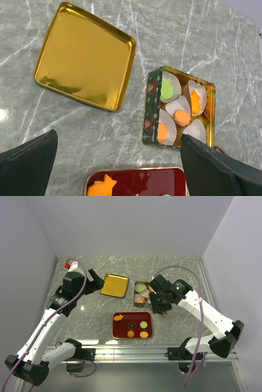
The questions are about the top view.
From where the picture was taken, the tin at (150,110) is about 46 centimetres away.
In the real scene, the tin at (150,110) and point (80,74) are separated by 16 centimetres, point to point.
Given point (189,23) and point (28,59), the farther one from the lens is point (189,23).
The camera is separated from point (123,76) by 47 centimetres.
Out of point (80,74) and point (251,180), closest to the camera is point (251,180).
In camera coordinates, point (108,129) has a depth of 43 centimetres.
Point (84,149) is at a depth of 40 centimetres.
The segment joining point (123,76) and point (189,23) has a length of 28 centimetres.
